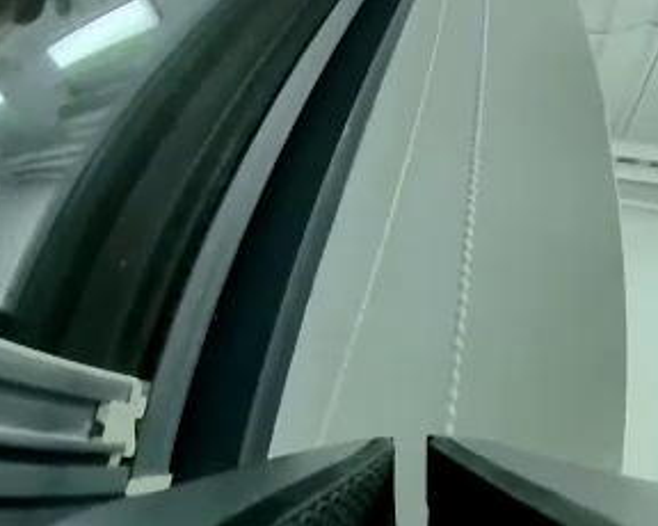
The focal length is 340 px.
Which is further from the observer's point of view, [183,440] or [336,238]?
[336,238]

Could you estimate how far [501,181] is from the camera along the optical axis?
0.253m

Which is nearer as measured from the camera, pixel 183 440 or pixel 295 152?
pixel 183 440

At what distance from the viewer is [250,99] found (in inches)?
10.24

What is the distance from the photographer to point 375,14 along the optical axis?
36.9cm

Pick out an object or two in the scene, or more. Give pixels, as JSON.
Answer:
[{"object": "chain", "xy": [464, 284]}]

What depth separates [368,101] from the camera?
1.073ft

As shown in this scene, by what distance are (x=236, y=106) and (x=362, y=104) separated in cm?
12.2

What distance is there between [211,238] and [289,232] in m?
0.059

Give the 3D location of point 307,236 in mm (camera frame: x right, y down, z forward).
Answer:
(-16, -19, 259)

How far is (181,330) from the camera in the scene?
0.209 m

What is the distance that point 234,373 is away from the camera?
0.228 m

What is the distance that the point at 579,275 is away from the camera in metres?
0.195

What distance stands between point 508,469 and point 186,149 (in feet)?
0.835

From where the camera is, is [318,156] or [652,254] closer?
[318,156]

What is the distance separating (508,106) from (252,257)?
270 millimetres

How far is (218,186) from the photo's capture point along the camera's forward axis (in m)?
0.236

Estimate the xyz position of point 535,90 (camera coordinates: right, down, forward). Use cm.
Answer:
(19.8, -17.8, 28.3)
